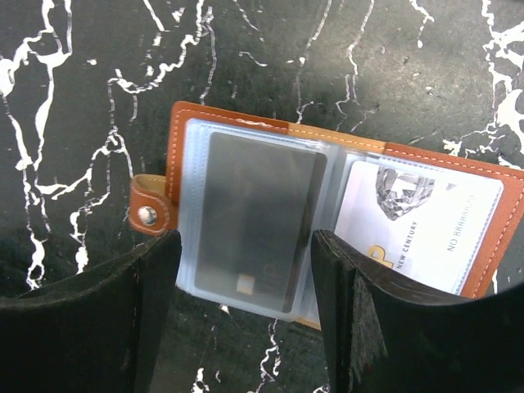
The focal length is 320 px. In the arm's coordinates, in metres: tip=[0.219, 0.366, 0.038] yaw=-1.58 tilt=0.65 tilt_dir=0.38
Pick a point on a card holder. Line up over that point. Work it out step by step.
Card holder: pixel (250, 183)
Going straight down, the gripper lands at: (250, 229)
Gap right in the image ≈ 0.001 m
Gap up in the image ≈ 0.023 m
Image right, in the arm's axes = (cos(yaw), sin(yaw)) = (cos(-1.58), sin(-1.58)) = (-0.009, -1.000)
Image up, in the arm's axes = (-sin(yaw), cos(yaw)) = (1.000, -0.009)
Move = gap right * image right + gap up * image up = 0.001 * (-0.009, -1.000) + 0.023 * (1.000, -0.009) = (0.023, -0.001) m
Target = tip + move = (0.219, 0.366) + (0.023, -0.001) = (0.242, 0.365) m
Length of the move = sqrt(0.023^2 + (-0.001)^2) = 0.023 m
Lined up already (within 0.02 m)? 0.023 >= 0.02, so no
